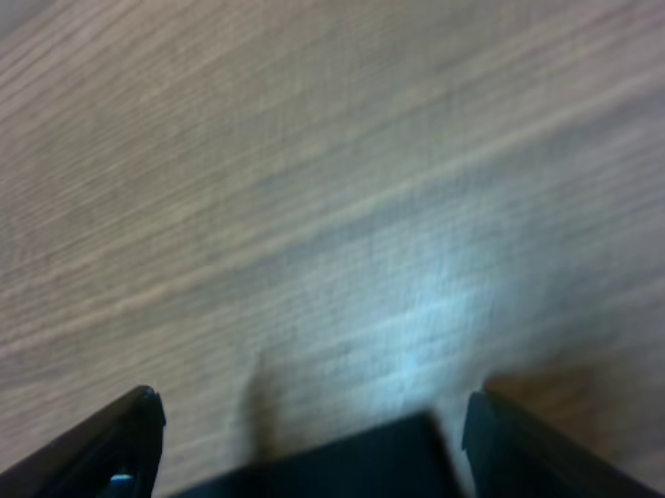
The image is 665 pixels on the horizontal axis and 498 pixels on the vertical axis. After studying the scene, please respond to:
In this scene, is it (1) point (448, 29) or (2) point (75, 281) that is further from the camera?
(2) point (75, 281)

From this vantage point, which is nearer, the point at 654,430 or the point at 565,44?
the point at 654,430

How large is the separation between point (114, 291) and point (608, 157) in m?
0.162

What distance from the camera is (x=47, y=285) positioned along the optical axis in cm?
16.9

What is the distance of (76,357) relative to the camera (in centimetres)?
15.6

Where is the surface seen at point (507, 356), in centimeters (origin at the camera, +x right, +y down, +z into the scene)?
(4.4, 2.7, 11.6)

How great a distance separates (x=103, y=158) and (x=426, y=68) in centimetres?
12.9

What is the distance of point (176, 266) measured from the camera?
0.503 ft

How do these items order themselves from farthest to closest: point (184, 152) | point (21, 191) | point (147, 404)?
point (21, 191)
point (184, 152)
point (147, 404)

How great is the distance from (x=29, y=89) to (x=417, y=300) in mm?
204

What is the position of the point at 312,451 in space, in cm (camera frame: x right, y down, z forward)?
(-0.6, 5.6, 12.4)

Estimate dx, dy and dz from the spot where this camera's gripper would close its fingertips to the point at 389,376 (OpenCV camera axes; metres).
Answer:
(0.020, 0.000, 0.029)

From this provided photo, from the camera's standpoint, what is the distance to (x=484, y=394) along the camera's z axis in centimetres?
8.9

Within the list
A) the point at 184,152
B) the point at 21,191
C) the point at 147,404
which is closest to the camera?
the point at 147,404

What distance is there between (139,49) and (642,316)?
202 mm

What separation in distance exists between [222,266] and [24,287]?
0.091m

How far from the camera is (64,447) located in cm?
6.4

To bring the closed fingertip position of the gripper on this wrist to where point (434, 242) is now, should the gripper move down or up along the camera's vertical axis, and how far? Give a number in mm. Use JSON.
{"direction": "up", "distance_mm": 36}

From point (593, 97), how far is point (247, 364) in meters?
0.125

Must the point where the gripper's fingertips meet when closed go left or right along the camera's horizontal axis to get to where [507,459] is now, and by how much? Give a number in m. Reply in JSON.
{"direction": "right", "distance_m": 0.034}

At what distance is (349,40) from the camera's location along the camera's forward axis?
156mm

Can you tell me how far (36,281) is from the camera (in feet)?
0.563

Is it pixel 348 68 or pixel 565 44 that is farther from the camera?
pixel 348 68

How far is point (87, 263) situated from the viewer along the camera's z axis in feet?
0.544

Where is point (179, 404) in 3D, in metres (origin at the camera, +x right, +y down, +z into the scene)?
(-0.049, 0.049, 0.140)

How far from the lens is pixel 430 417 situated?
11.8 cm

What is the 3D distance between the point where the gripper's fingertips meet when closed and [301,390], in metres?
0.036
